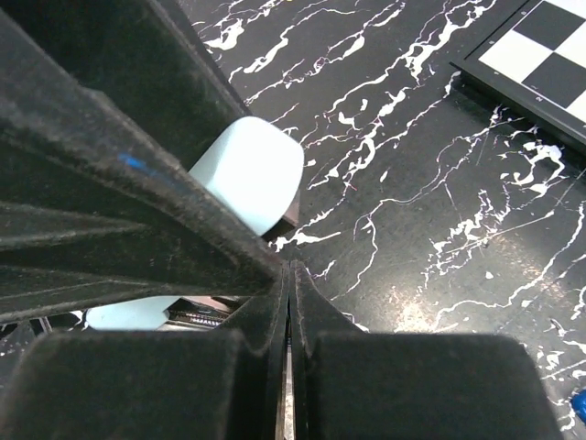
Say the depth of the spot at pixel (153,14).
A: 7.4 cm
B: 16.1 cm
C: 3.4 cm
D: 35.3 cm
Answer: A: 7.4 cm
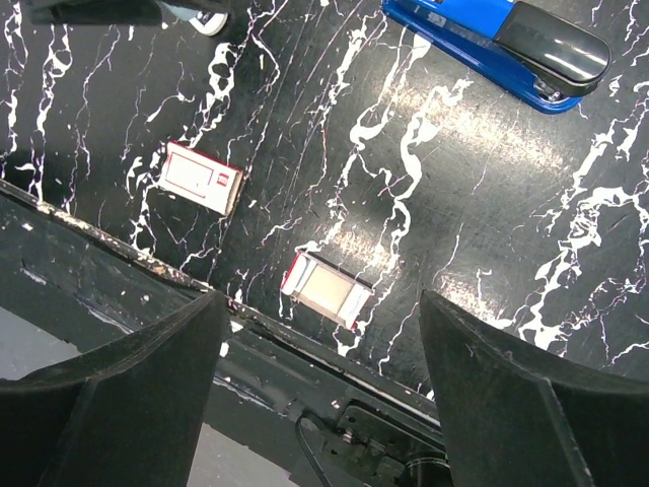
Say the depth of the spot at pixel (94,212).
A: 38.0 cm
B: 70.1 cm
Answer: A: 38.0 cm
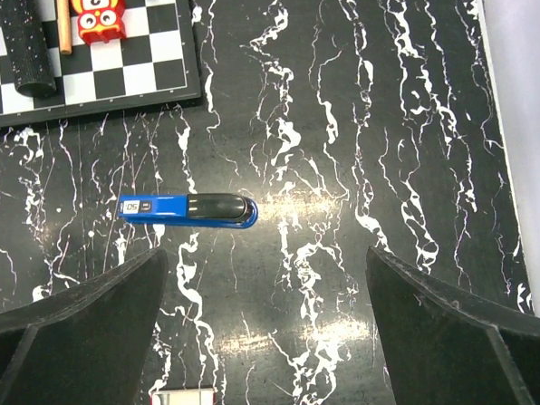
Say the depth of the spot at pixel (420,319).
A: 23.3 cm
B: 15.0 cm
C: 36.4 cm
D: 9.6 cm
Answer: D: 9.6 cm
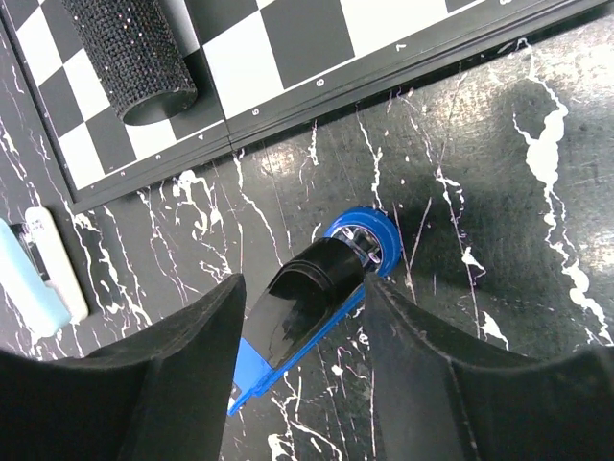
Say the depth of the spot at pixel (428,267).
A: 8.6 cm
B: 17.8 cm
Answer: B: 17.8 cm
